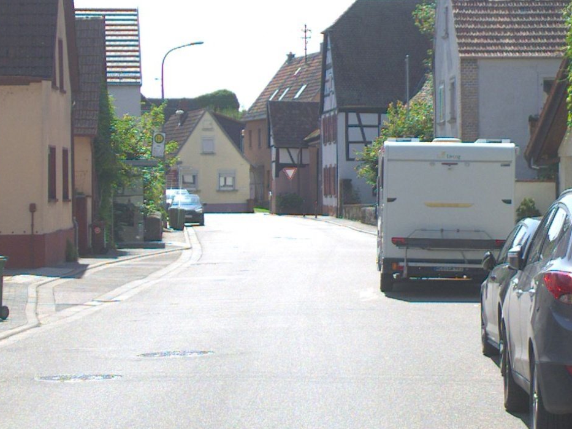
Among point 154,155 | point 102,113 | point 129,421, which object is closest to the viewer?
point 129,421

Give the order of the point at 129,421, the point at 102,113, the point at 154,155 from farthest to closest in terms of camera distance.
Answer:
the point at 154,155, the point at 102,113, the point at 129,421

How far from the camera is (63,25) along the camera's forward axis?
165ft

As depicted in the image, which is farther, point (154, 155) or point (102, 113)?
point (154, 155)

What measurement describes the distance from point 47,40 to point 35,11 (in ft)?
3.39

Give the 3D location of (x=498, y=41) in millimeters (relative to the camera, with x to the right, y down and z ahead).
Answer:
(6633, -5368, 65826)

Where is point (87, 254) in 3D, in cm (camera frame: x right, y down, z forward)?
(-510, 101, 5398)

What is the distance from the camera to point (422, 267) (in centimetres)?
3575

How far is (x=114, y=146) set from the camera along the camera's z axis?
61.0 m

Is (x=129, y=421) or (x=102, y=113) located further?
(x=102, y=113)

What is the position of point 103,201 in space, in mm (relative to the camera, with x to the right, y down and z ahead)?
(-5192, -357, 59872)

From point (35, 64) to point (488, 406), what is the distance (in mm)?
34096

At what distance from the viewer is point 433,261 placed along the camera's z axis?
1412 inches

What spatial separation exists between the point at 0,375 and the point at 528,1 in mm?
48974

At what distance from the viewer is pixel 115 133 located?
2390 inches

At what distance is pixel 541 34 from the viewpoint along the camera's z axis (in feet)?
217

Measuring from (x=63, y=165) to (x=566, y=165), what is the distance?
15.8m

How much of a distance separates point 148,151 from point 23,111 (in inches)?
897

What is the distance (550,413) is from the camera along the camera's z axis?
13.1m

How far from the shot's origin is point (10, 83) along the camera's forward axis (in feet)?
140

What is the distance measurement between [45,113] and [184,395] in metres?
32.5

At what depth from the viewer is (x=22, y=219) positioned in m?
49.4
